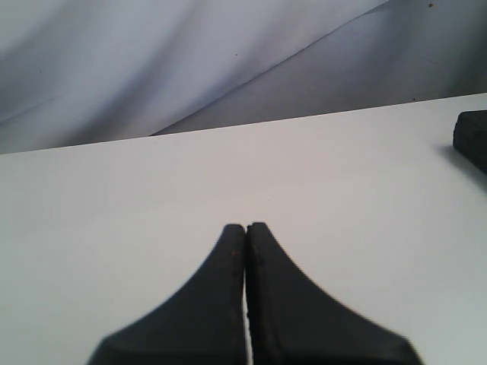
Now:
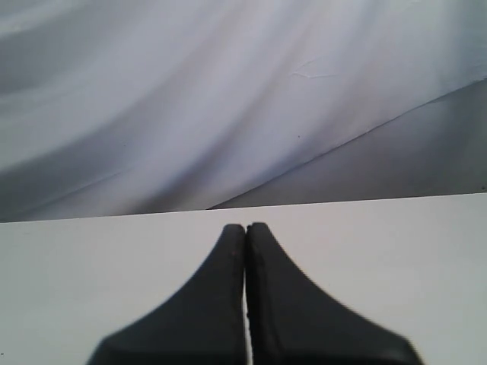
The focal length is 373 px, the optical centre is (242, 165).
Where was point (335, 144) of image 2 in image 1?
[275, 62]
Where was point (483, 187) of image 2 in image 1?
[413, 98]
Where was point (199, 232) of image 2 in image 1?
[136, 159]
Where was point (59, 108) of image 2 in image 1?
out of view
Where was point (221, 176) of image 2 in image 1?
[157, 101]
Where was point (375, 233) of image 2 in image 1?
[312, 146]
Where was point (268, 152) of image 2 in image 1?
[205, 73]
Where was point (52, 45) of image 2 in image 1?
out of view
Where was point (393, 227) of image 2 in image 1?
[329, 140]
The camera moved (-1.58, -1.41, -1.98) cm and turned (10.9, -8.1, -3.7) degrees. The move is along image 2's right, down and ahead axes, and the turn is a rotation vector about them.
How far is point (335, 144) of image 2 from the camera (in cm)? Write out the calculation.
Same point in image 1: (275, 62)
Lens distortion: small
With the camera's turn undone = (275, 62) rotated by (-10.9, 8.1, 3.7) degrees = (332, 138)
Shift in y = 138 - 144 = -6 px, too small to triangulate
Depth: about 99.1 cm
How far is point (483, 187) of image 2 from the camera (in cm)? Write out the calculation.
Same point in image 1: (413, 98)
Lens distortion: small
With the camera's turn undone = (413, 98) rotated by (-10.9, 8.1, 3.7) degrees = (481, 181)
Shift in y = 181 - 187 = -6 px, too small to triangulate
Depth: about 104.1 cm
